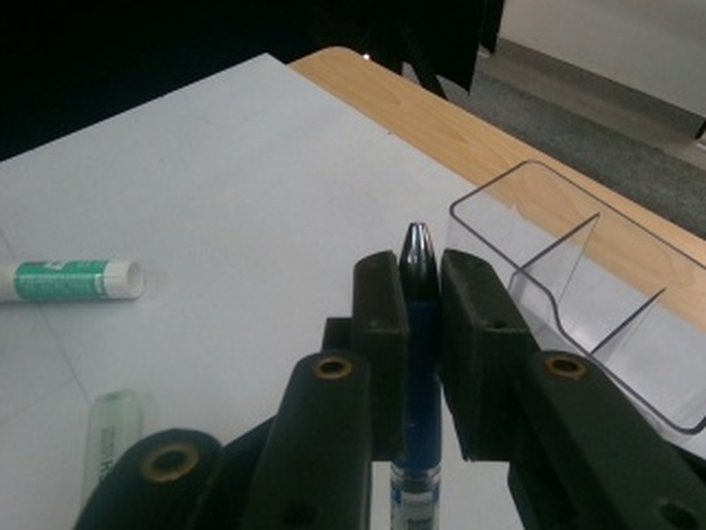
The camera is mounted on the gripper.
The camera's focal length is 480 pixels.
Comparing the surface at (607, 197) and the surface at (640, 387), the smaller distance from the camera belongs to the surface at (640, 387).
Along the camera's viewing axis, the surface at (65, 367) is 292 millimetres out.
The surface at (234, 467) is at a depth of 61 millimetres.
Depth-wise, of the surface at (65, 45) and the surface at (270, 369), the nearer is the surface at (270, 369).
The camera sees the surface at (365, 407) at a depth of 63 millimetres.
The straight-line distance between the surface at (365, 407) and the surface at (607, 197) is 391 millimetres.
